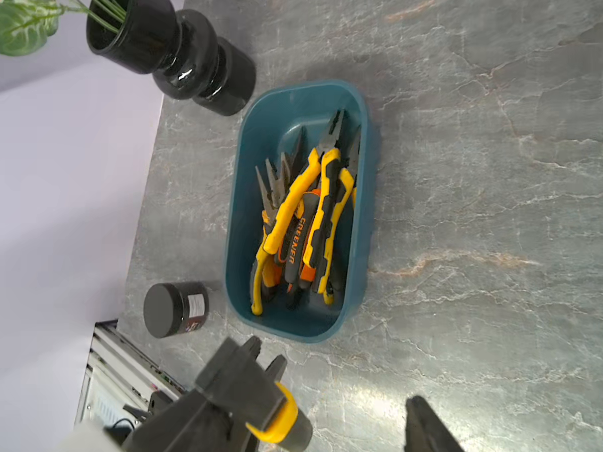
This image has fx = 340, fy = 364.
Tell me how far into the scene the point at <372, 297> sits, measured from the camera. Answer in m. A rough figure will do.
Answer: approximately 0.36 metres
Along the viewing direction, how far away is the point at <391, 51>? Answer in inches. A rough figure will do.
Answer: approximately 15 inches
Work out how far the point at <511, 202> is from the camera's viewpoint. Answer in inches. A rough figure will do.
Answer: approximately 12 inches
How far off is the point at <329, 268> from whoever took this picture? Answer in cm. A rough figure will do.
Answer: approximately 35 centimetres
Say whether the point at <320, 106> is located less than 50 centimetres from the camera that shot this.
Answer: yep
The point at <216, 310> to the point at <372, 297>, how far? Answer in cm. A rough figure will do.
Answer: approximately 24 centimetres
